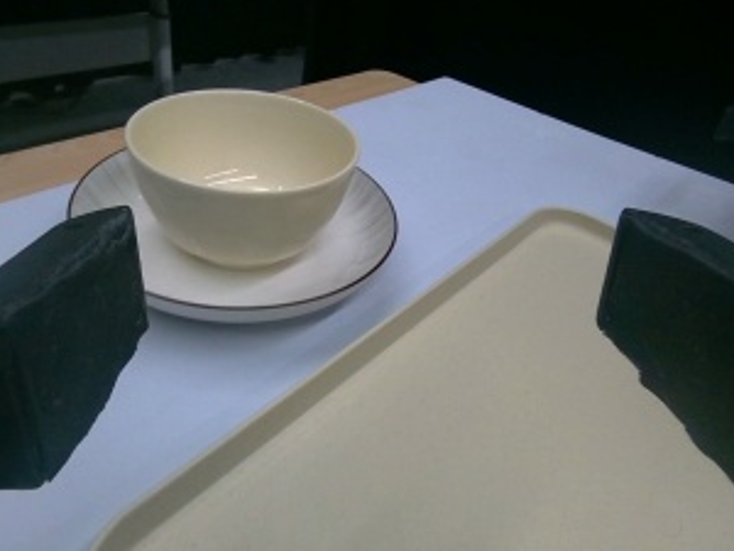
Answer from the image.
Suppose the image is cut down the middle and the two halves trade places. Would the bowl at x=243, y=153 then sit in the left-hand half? no
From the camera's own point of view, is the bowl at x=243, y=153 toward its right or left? left
